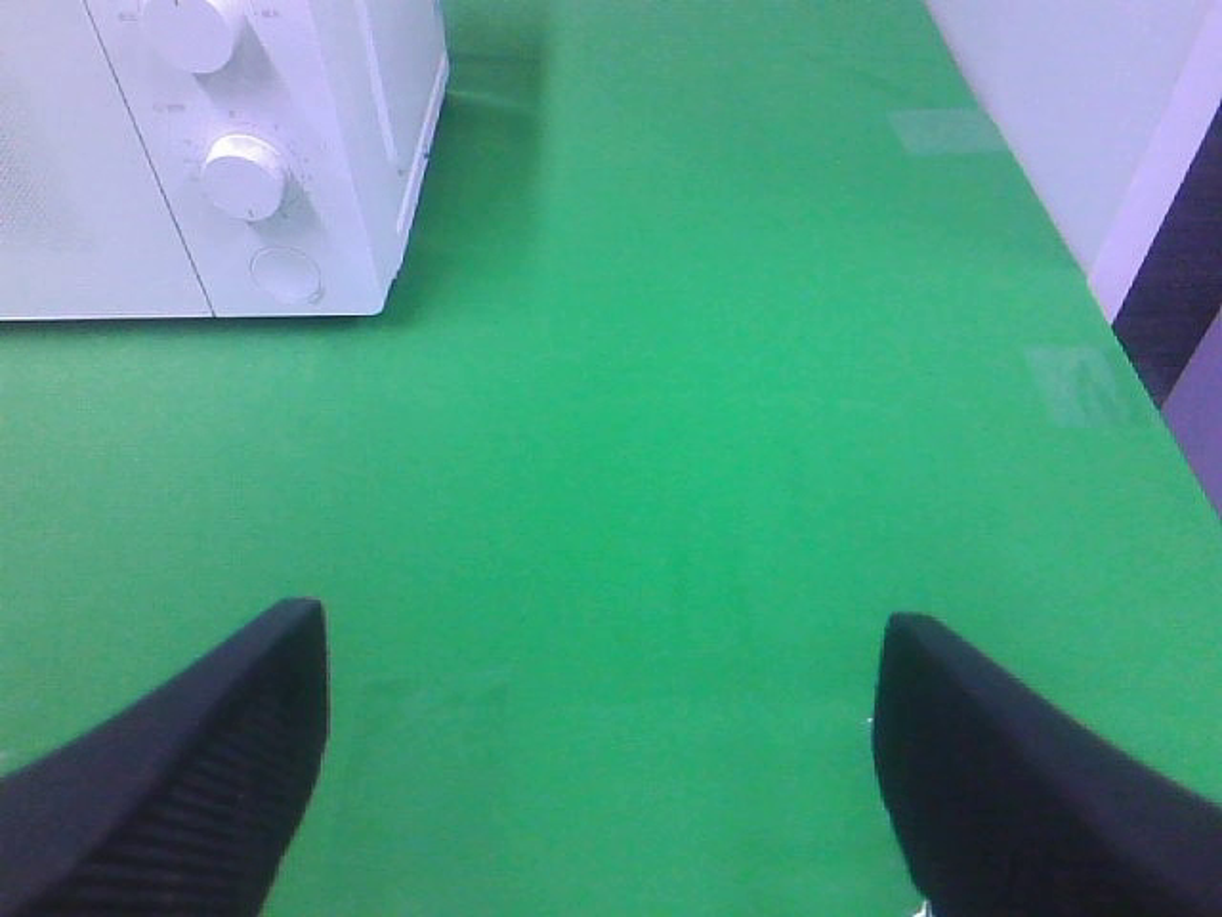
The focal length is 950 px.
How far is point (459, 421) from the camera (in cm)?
48.6
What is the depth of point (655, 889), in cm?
34.0
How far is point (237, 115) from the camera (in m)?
0.43
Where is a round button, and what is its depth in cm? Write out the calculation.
Position in the image: (193, 33)
Edge pixels: (146, 37), (237, 37)
Apparent size = 237 − 146 = 91 px
Real size ≈ 3.7 cm
Depth = focal length × real size / apparent size = 950 × 3.7 / 91 = 38.6 cm
